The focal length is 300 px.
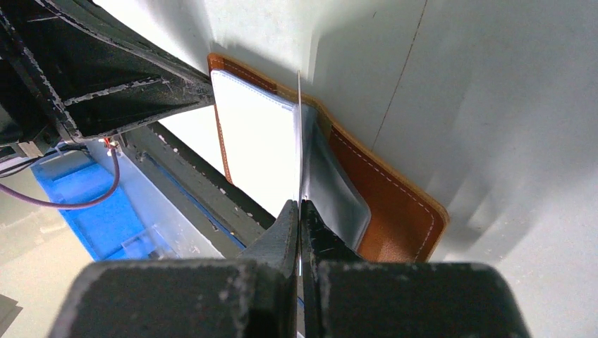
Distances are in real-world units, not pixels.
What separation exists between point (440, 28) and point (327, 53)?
46mm

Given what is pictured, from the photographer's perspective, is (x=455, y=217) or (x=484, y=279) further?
(x=455, y=217)

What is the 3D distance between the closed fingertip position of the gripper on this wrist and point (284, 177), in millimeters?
34

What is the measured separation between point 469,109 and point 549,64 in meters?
0.023

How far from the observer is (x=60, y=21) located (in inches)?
5.56

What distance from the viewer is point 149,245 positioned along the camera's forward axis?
0.710 m

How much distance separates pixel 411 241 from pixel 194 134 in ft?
0.636

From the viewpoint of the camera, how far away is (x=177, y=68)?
17.1 centimetres

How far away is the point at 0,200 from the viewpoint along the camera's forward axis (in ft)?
5.378

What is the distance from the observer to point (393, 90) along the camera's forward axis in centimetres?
11.2

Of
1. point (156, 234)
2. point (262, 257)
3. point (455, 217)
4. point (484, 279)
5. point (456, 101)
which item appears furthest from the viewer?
point (156, 234)

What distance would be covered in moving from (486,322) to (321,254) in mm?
53

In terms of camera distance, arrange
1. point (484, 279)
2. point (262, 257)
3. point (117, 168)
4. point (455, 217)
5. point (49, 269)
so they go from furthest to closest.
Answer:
point (49, 269) → point (117, 168) → point (455, 217) → point (262, 257) → point (484, 279)

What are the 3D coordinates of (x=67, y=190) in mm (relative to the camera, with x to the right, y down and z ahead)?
(-484, 42, 621)

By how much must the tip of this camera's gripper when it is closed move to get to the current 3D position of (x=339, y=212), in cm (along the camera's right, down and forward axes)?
(2.0, 0.4, 0.2)

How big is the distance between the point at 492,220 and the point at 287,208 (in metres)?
0.078

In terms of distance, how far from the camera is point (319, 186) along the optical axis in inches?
6.11

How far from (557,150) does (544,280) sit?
0.052 metres

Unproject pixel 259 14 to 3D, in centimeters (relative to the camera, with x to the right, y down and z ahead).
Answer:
(-2.0, -7.3, 14.0)

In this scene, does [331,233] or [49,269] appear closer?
[331,233]

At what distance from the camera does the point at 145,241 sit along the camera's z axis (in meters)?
0.698

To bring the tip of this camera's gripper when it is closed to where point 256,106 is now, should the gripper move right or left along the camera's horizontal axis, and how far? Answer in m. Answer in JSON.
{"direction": "left", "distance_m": 0.024}

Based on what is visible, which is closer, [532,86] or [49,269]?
[532,86]

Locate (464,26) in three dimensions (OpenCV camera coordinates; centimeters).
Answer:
(4.7, -4.2, 8.7)

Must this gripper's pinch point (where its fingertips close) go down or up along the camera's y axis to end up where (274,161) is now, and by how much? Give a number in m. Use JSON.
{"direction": "up", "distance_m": 0.022}

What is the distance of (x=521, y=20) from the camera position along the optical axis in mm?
78

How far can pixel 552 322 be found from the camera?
0.113m
